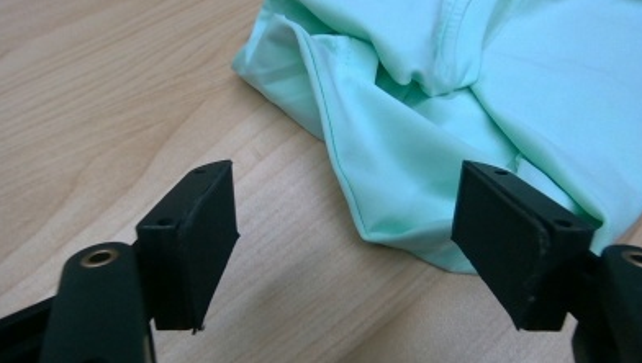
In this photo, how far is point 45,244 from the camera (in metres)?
0.127

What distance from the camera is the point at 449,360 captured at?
4.33 inches

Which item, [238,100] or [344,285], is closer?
[344,285]

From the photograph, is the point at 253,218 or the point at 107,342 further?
the point at 253,218

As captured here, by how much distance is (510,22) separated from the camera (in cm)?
18.1

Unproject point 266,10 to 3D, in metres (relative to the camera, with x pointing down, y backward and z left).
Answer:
(-0.079, -0.163, 0.025)

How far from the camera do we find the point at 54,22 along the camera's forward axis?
193 mm

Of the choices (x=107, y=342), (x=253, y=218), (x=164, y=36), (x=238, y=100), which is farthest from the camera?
(x=164, y=36)

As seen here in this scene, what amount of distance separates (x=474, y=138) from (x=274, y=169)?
0.081 meters

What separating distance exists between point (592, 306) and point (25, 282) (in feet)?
0.527

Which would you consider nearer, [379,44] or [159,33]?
[379,44]

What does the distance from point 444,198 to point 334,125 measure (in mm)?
45

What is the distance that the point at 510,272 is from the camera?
7.6cm

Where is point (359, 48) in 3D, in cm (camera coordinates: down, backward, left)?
(-5.7, -15.3, -1.6)

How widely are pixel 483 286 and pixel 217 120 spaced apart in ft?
0.413

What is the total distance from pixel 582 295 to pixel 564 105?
112 mm

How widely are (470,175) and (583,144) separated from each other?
0.242 feet

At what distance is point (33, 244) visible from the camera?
12.7 cm

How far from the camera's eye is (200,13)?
0.652ft

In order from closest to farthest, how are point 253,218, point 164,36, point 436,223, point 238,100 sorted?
point 436,223 < point 253,218 < point 238,100 < point 164,36

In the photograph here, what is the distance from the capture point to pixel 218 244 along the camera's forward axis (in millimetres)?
88

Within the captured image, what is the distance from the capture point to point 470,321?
0.116 metres

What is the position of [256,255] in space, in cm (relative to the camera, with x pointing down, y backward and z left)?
(2.7, -12.6, 2.3)
